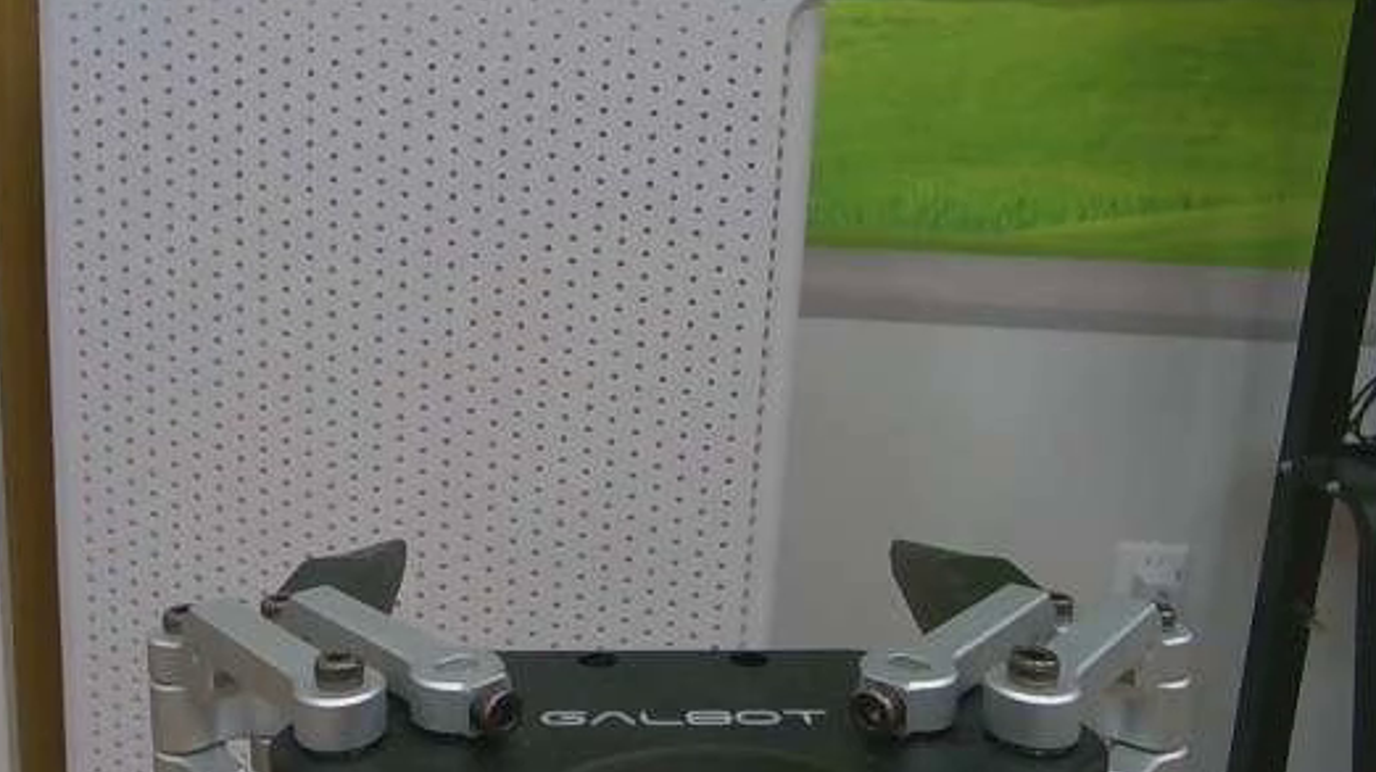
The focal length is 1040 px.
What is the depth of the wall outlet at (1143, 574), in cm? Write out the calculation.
Real size ≈ 8.6 cm
Edge pixels: (1116, 574), (1187, 574)
Size in the image = 1187 - 1116 = 71 px
Distance from the camera = focal length × real size / size in the image = 1040 × 8.6 / 71 = 126.0 cm
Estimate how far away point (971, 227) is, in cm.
121.6
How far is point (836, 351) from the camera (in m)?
1.253
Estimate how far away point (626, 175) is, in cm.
71.2
